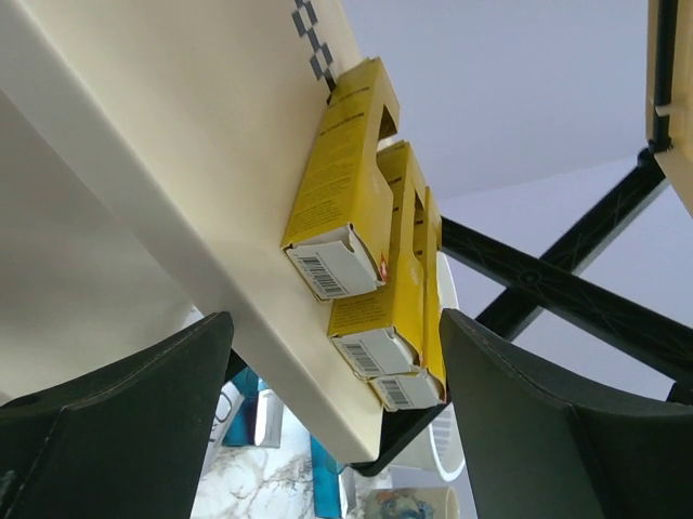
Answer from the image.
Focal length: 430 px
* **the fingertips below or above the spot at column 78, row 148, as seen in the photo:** below
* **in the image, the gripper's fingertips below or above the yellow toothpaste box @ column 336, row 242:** below
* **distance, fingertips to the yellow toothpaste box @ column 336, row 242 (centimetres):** 3
